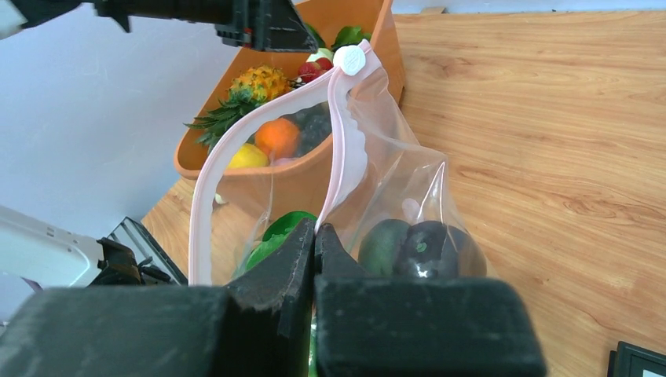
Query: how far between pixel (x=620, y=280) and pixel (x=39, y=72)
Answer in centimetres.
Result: 87.2 cm
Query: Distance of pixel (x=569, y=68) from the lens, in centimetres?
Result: 47.9 cm
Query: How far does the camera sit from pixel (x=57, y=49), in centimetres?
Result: 58.7 cm
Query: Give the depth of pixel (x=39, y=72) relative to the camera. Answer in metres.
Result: 0.580 m
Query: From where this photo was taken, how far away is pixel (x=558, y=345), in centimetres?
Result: 30.7 cm
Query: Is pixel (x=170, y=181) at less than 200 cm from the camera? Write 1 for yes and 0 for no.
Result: 1
